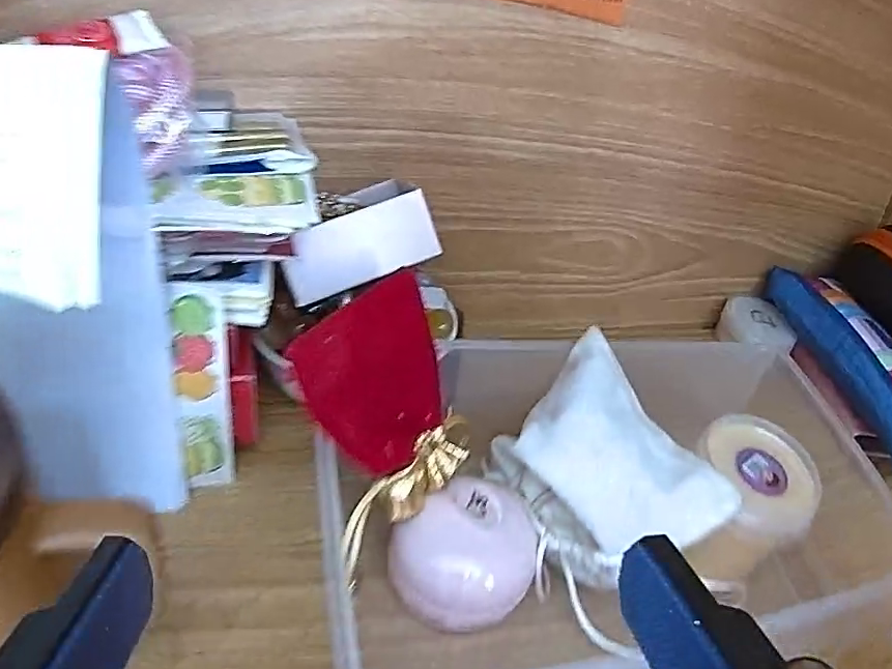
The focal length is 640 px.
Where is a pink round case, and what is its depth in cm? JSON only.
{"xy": [457, 560], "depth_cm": 23.5}
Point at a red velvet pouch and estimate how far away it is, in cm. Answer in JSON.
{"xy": [376, 375], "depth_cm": 23.6}
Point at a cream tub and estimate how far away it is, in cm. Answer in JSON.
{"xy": [760, 473], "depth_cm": 24.6}
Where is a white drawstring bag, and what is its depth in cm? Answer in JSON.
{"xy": [606, 456], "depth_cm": 24.3}
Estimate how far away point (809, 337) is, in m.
0.394
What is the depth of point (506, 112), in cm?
32.8
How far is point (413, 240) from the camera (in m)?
0.286
